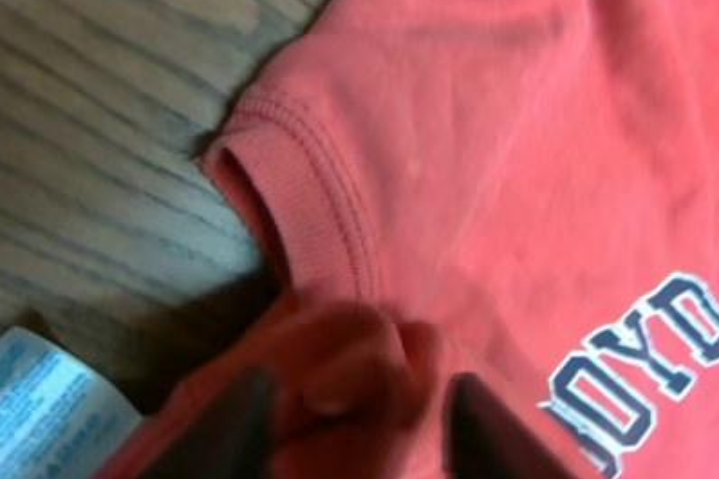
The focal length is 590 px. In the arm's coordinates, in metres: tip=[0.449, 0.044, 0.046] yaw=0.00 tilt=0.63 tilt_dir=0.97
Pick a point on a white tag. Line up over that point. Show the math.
White tag: pixel (26, 427)
Spot straight below the gripper: (297, 350)
Error right in the image ≈ -0.054 m
Error up in the image ≈ -0.017 m
Image right, in the arm's axes = (cos(yaw), sin(yaw)) = (cos(0.00), sin(0.00)) = (1.000, 0.000)
Image up, in the arm's axes = (-sin(yaw), cos(yaw)) = (0.000, 1.000)
Move = error right × image right + error up × image up = -0.054 × (1.000, 0.000) + (-0.017) × (0.000, 1.000) = (-0.054, -0.017) m
Target = tip + move = (0.449, 0.044) + (-0.054, -0.017) = (0.395, 0.027) m
Length of the move = √((-0.054)² + (-0.017)²) = 0.057 m
Lined up to begin with (within 0.02 m)? 0.057 ≥ 0.02, so no
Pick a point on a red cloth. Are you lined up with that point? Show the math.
Red cloth: pixel (580, 149)
Spot straight below the gripper: (297, 350)
Error right in the image ≈ 0.097 m
Error up in the image ≈ 0.051 m
Image right, in the arm's axes = (cos(yaw), sin(yaw)) = (cos(0.00), sin(0.00)) = (1.000, 0.000)
Image up, in the arm's axes = (-sin(yaw), cos(yaw)) = (0.000, 1.000)
Move = error right × image right + error up × image up = 0.097 × (1.000, 0.000) + 0.051 × (0.000, 1.000) = (0.097, 0.051) m
Target = tip + move = (0.449, 0.044) + (0.097, 0.051) = (0.546, 0.095) m
Length of the move = √(0.097² + 0.051²) = 0.110 m
Lined up (within 0.02 m)? 0.110 ≥ 0.02, so no
